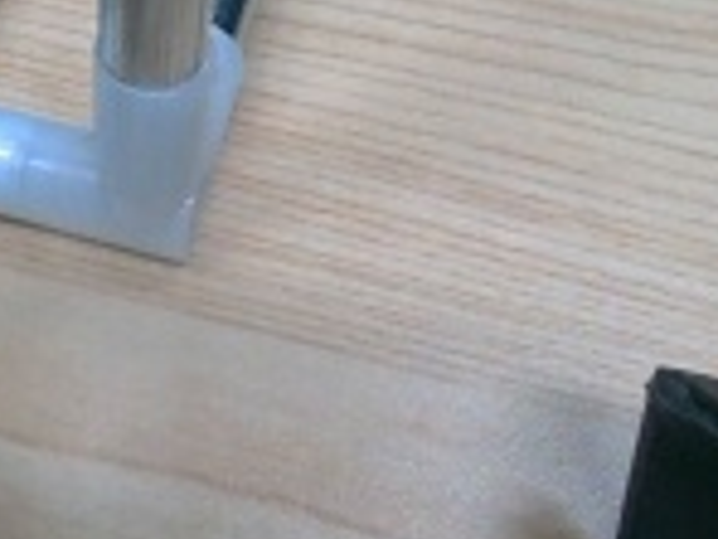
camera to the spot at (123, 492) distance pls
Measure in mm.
I'd say 104 mm.
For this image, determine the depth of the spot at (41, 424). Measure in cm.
Estimated at 10.6 cm.
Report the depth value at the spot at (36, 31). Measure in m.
Roughly 0.133 m from the viewpoint.
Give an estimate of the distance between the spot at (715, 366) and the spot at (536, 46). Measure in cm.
Roughly 4.8 cm in a straight line.
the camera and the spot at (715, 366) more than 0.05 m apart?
Yes.
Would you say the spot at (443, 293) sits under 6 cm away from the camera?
No.
